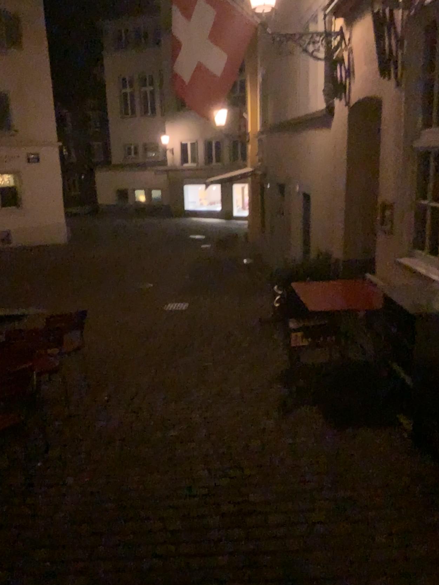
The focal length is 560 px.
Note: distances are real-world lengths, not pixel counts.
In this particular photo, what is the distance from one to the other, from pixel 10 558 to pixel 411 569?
1778 mm

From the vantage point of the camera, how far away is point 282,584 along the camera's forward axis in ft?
7.65

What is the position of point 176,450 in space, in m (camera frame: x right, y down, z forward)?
(-0.28, 1.05, 3.73)

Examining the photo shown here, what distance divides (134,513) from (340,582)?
1.13 metres

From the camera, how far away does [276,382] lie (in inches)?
195

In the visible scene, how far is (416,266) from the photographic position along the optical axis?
4624mm

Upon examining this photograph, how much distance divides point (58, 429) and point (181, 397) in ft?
3.41

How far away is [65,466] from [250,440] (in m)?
1.23

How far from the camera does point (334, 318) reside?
4.59m

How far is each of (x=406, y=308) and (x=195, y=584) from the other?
7.41 feet

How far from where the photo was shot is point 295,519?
283cm

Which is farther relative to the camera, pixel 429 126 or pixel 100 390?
pixel 100 390

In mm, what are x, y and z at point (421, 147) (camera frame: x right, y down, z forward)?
(1597, -1144, 4480)

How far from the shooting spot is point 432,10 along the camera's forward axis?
4043 millimetres

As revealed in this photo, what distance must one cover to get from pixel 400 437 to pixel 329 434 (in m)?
0.47

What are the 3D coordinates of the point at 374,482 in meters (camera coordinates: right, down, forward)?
(0.87, 1.07, 3.17)

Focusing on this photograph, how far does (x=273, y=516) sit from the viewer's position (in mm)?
2866

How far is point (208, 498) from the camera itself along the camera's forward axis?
3.08 m

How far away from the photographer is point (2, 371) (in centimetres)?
336
